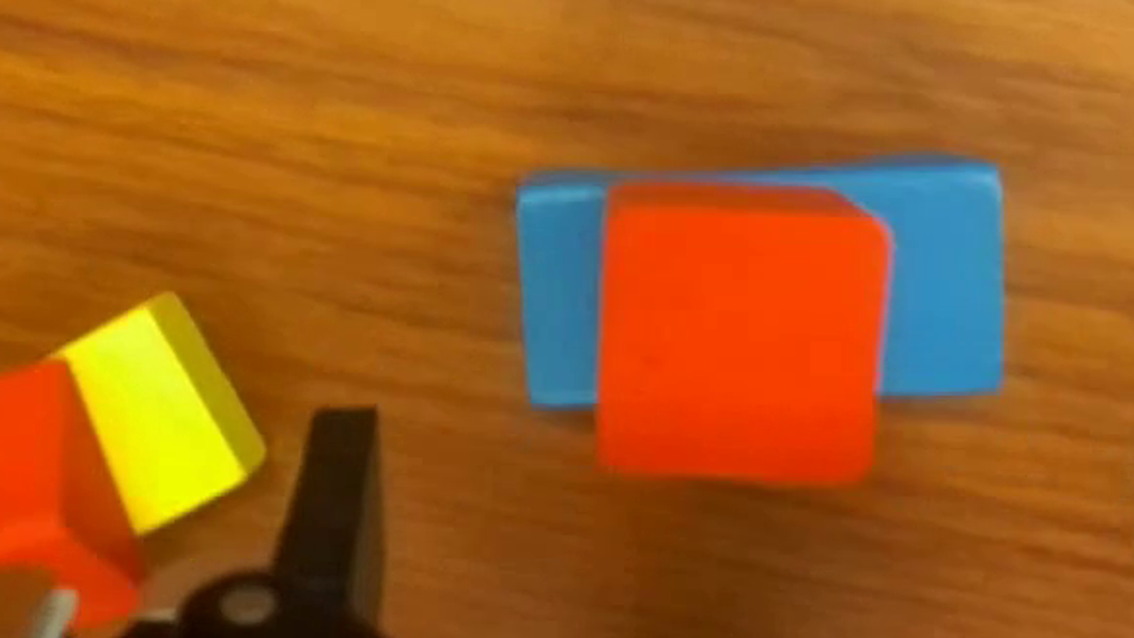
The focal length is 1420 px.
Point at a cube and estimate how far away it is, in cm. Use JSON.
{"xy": [741, 268], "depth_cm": 15.2}
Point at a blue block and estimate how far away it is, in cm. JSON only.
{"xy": [931, 194], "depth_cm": 16.7}
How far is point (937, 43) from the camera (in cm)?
19.3
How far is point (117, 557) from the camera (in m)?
0.19
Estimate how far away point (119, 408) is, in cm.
19.7
